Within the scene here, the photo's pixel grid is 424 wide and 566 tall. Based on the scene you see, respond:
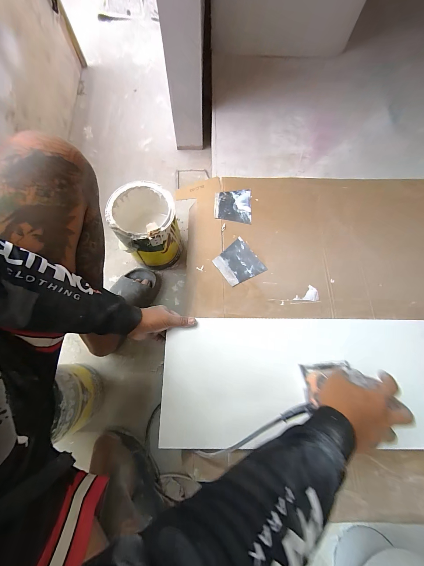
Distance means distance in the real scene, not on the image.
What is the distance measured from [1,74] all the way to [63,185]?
510 millimetres

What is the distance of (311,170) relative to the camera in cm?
65.8

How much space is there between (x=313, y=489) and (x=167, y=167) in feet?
3.100

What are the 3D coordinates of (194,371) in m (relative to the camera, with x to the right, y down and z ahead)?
(-0.037, 0.187, 0.470)

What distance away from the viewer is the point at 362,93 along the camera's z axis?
787 millimetres

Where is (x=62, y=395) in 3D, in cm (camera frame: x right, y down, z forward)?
(-28.9, 21.7, 43.0)

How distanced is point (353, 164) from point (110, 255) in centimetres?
81.1

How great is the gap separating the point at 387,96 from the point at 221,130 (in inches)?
23.87

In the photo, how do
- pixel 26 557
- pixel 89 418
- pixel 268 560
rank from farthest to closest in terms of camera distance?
1. pixel 89 418
2. pixel 26 557
3. pixel 268 560

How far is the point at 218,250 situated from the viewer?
1.878 feet

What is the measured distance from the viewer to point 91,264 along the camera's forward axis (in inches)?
16.84

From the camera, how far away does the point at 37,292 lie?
29.3 cm

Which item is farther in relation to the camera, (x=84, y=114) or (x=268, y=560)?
(x=84, y=114)

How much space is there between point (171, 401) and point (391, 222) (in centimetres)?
79.7

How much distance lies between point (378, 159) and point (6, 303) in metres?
0.958

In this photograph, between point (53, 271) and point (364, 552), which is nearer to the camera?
point (53, 271)

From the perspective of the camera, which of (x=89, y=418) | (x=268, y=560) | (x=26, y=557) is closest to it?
(x=268, y=560)

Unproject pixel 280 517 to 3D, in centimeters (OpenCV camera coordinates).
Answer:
(5.7, 19.7, 18.7)

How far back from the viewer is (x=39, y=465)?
0.298 meters

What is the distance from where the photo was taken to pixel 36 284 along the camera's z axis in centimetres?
29.1

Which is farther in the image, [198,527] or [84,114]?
[84,114]

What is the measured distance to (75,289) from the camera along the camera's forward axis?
33.8 centimetres

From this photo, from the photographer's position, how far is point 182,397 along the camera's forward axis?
1.467 feet
